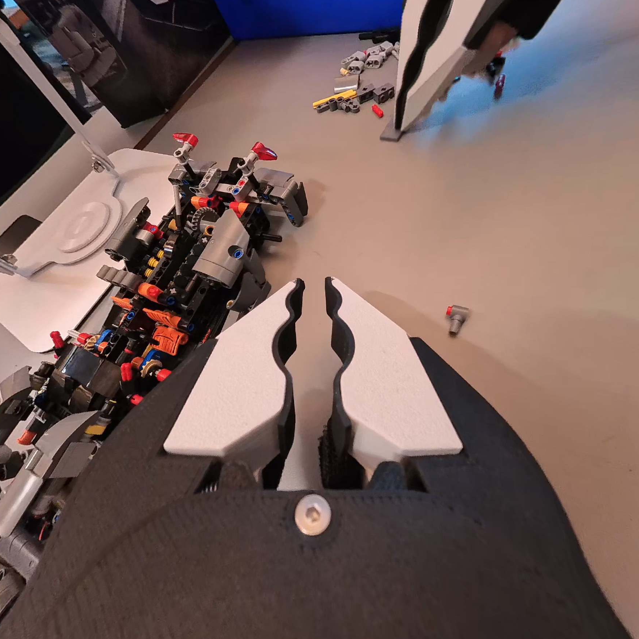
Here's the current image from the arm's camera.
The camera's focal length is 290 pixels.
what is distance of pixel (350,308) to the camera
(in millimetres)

about 110 millimetres

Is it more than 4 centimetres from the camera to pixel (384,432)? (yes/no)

yes

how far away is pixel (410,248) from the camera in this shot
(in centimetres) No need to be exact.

about 19 centimetres

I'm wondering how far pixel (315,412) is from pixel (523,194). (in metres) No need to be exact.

about 0.19 metres

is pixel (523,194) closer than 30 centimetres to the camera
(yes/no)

yes

